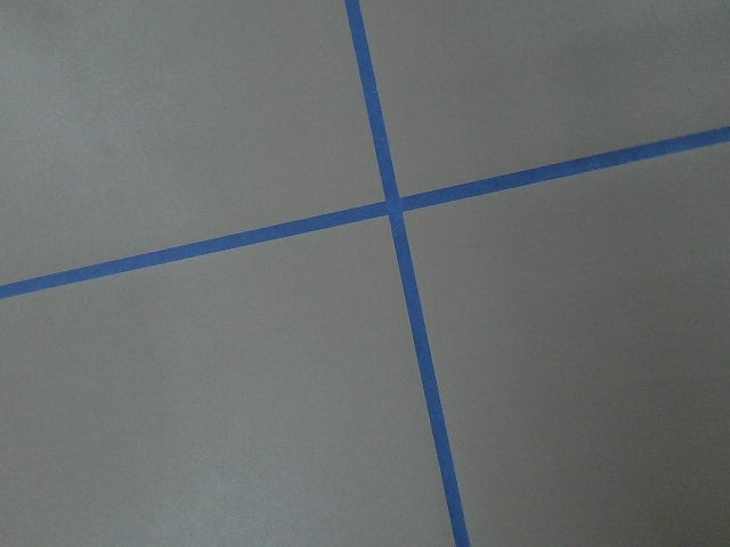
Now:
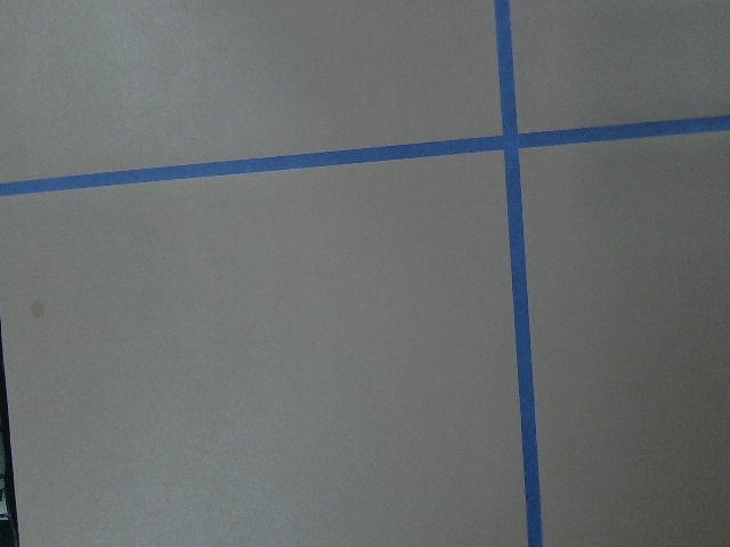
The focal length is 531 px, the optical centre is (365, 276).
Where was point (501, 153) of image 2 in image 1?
[386, 217]
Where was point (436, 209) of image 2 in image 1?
[333, 279]
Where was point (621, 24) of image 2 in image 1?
[483, 79]
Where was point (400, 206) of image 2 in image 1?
[299, 281]
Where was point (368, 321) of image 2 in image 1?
[284, 397]
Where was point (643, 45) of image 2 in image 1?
[508, 96]
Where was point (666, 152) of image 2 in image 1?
[544, 197]
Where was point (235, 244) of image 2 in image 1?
[146, 337]
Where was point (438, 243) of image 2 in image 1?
[339, 312]
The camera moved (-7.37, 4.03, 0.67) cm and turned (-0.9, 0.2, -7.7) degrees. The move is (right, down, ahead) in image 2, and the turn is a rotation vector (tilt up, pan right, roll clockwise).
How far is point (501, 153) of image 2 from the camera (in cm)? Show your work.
In image 1: (386, 217)
Lens distortion: small
Corrected for the turn = (386, 217) rotated by (0.9, -0.2, 7.7) degrees = (392, 212)
Parallax in x = 392 - 501 = -109 px
Pixels from centre = 392 - 365 = 27 px
Depth = (focal length * move right - pixels from centre * move ahead) / parallax = (531 * (-7.37) - 27 * 0.67) / (-109) = (-3913.47 - 18.09) / (-109) = -3931.56 / (-109) = 36.1 cm
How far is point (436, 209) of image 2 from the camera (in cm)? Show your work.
In image 1: (333, 279)
Lens distortion: small
Corrected for the turn = (333, 279) rotated by (0.9, -0.2, 7.7) degrees = (332, 266)
Parallax in x = 332 - 436 = -104 px
Pixels from centre = 332 - 365 = -33 px
Depth = (focal length * move right - pixels from centre * move ahead) / parallax = (531 * (-7.37) - (-33) * 0.67) / (-104) = (-3913.47 - (-22.11)) / (-104) = -3891.36 / (-104) = 37.4 cm
